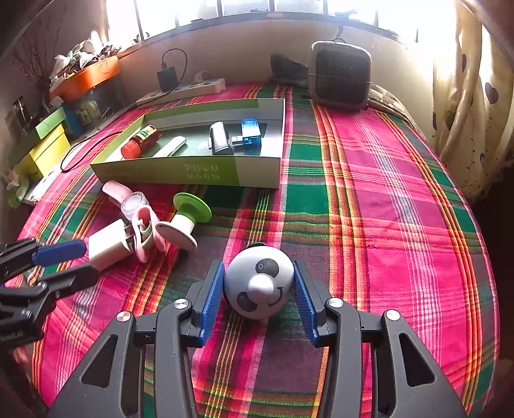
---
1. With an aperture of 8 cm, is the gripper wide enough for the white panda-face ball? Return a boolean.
true
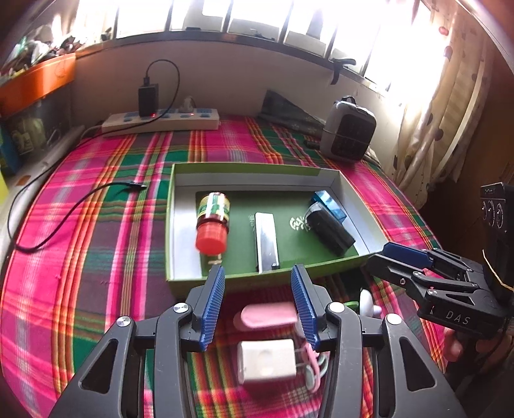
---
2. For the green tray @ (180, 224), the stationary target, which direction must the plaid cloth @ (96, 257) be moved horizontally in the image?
right
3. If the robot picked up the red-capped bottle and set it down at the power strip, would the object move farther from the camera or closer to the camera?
farther
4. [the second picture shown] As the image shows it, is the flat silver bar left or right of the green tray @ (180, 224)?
right
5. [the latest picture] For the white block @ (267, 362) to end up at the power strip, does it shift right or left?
left
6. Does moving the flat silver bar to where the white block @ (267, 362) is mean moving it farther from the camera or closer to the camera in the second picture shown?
closer
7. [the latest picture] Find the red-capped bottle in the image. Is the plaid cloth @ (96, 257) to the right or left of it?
left
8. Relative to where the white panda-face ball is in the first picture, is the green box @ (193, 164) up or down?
up
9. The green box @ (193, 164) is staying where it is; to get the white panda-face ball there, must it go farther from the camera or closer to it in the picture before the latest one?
farther
